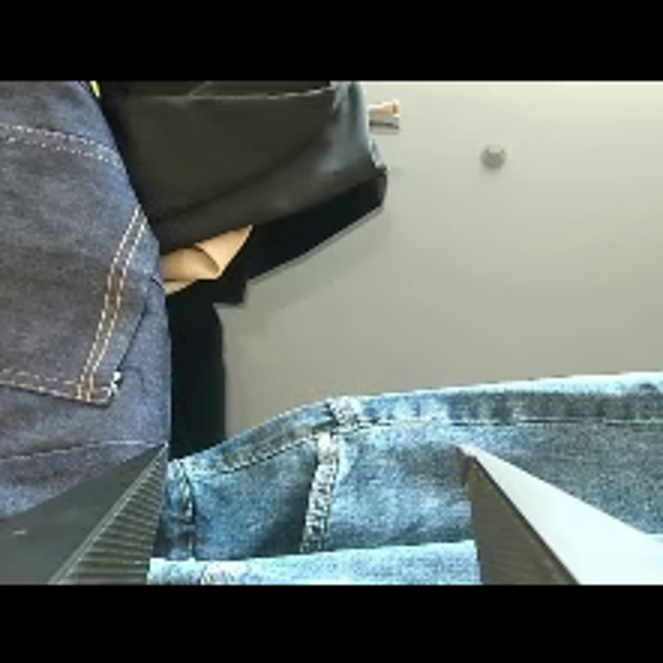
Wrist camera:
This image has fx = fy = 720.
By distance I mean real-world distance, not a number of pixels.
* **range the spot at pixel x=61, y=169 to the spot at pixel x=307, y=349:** 164 mm
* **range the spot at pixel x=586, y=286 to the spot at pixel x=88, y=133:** 277 mm
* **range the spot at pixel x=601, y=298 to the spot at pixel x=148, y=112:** 266 mm
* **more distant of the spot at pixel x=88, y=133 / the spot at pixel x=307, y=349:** The spot at pixel x=307, y=349
